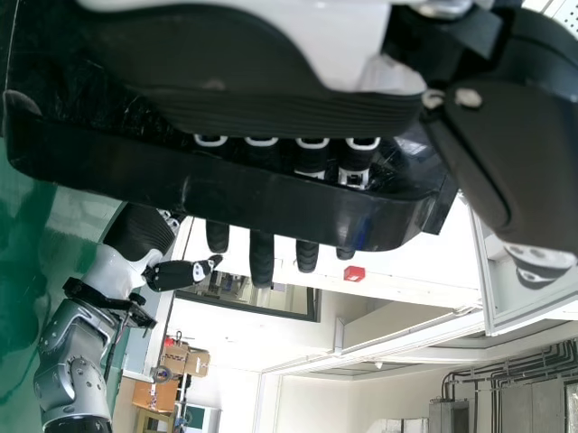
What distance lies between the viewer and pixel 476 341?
298.5 centimetres

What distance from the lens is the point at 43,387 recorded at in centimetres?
20.2

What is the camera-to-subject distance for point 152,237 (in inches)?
13.67

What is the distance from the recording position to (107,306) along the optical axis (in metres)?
0.269

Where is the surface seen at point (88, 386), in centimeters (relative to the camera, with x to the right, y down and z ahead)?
(-15.9, 13.6, 21.8)

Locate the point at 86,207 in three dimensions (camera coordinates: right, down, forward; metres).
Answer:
(-0.249, -0.001, 0.373)

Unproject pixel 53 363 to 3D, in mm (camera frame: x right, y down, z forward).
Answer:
(-191, 123, 220)

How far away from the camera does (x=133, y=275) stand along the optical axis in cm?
31.6

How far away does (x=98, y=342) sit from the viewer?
270 millimetres

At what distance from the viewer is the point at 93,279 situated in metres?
0.285

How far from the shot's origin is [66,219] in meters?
0.324

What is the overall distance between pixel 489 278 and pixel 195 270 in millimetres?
761

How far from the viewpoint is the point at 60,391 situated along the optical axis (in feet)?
0.659
